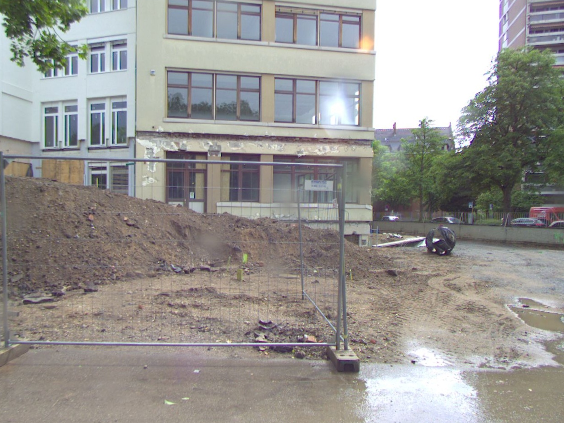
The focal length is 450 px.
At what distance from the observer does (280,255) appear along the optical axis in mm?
13357

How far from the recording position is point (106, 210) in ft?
36.4

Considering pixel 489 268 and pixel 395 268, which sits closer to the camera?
pixel 395 268

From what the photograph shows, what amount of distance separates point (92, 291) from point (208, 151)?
1668 cm

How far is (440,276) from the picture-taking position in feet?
40.9

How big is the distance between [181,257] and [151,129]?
1309 cm

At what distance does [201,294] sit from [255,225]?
6310mm

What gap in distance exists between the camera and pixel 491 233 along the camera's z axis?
3044 cm

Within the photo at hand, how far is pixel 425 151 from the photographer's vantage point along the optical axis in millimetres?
44430

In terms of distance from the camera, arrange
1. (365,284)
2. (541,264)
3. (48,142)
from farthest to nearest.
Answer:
(48,142)
(541,264)
(365,284)

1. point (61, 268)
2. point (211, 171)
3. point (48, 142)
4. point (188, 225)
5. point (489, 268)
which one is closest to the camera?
point (61, 268)

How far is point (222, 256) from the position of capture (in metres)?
13.2

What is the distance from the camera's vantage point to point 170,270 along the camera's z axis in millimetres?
10376

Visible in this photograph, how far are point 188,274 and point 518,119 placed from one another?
31709 millimetres

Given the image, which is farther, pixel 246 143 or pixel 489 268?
pixel 246 143

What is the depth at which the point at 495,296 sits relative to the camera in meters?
9.66

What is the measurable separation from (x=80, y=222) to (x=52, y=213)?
65cm

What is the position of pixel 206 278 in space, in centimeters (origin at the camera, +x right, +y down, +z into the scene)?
(-166, 140, 966)

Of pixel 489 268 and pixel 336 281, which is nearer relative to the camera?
pixel 336 281

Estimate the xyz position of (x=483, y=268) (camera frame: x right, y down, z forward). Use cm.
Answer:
(602, 166, 1457)

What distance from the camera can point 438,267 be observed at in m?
14.1

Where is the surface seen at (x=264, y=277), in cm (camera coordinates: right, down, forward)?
(-43, 147, 1051)

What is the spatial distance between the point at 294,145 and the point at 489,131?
15.5 meters
